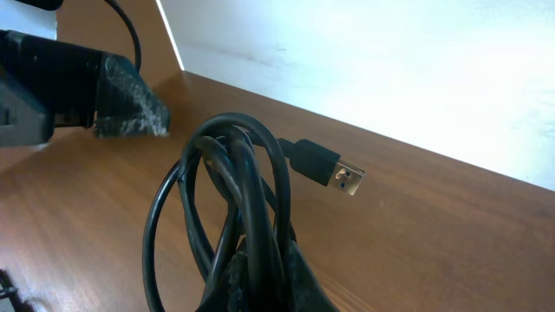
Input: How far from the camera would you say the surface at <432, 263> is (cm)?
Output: From the lens, the surface at <432, 263> is about 46.4cm away.
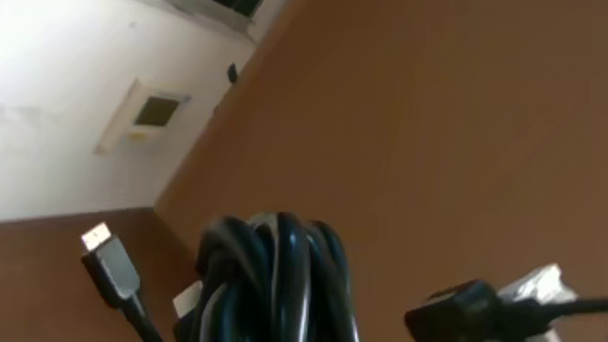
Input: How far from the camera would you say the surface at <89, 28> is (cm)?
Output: From the lens, the surface at <89, 28> is about 65.2cm away.
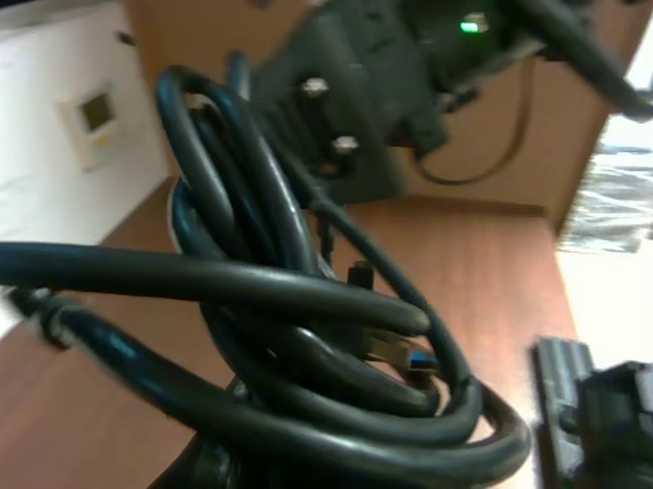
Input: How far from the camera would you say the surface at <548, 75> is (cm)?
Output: From the lens, the surface at <548, 75> is about 72.2cm away.
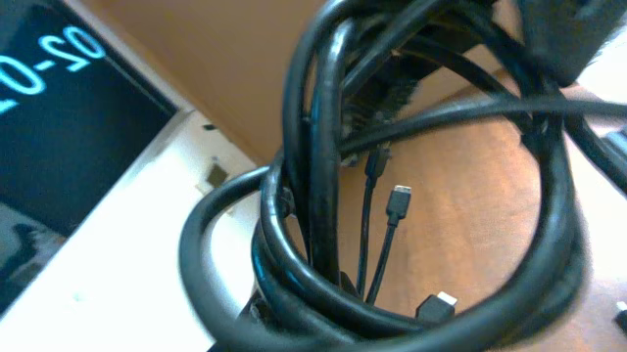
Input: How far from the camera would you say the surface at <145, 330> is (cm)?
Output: From the lens, the surface at <145, 330> is about 56.2cm away.
